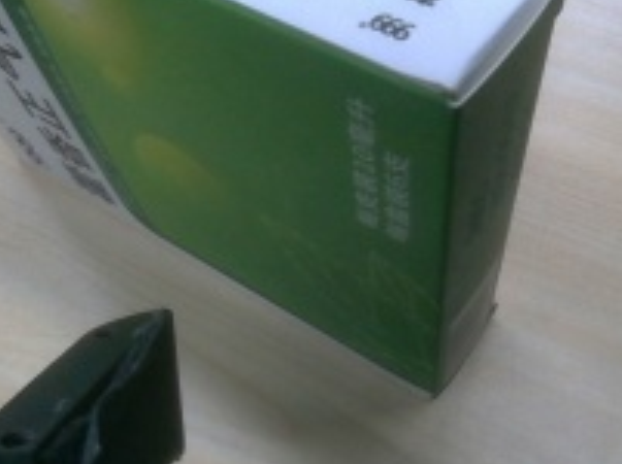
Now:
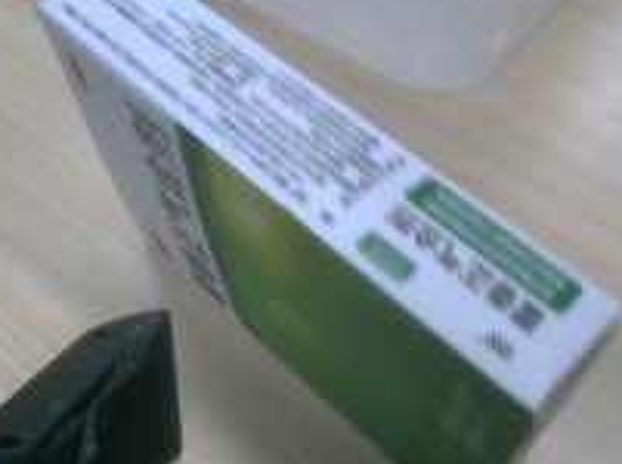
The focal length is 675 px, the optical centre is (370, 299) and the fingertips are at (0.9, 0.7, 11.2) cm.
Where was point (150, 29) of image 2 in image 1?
out of view
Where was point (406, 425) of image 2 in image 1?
[323, 248]
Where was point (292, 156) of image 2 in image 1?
out of view
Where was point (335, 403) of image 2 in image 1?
[250, 279]
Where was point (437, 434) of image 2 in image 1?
[358, 235]
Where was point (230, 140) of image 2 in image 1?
out of view
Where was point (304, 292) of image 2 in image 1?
[160, 92]
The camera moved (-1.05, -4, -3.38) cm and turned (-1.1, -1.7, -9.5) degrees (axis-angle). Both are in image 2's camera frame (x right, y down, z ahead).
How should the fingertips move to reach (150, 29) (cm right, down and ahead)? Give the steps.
Match in image 1: out of view, so can't triangulate
Depth ≈ 14.6 cm
Right of the camera = (x - centre x) · depth / focal length = (150 - 370) · 14.6 / 675 = -4.8 cm
Down from the camera = (y - centre y) · depth / focal length = (29 - 299) · 14.6 / 675 = -5.8 cm
Offset = (right, down, depth) - fingertips = (-4.8, -5.8, 14.6) - (0.9, 0.7, 11.2) = (-5.7, -6.5, 3.4) cm
If I closed now, would that point be between the fingertips? no
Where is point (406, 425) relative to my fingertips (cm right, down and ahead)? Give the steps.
Match in image 1: (323, 248)
Lens distortion: small
Without the rotation = (323, 248) rotated by (1.1, 1.7, 9.5) degrees = (353, 230)
Parallax in y = 230 - 425 = -195 px
Pixels from centre = 230 - 299 = -69 px
Depth = (focal length · move down - pixels from centre · move ahead) / parallax = (675 · (-4) - (-69) · (-3.38)) / (-195) = (-2700 - 233.22) / (-195) = -2933.22 / (-195) = 15.0 cm
Right of the camera = (x - centre x) · depth / focal length = (406 - 370) · 15.0 / 675 = 0.8 cm
Down from the camera = (y - centre y) · depth / focal length = (425 - 299) · 15.0 / 675 = 2.8 cm
Offset = (right, down, depth) - fingertips = (0.8, 2.8, 15.0) - (0.9, 0.7, 11.2) = (-0.1, 2.1, 3.8) cm
If I closed now, would that point be between the fingertips? no
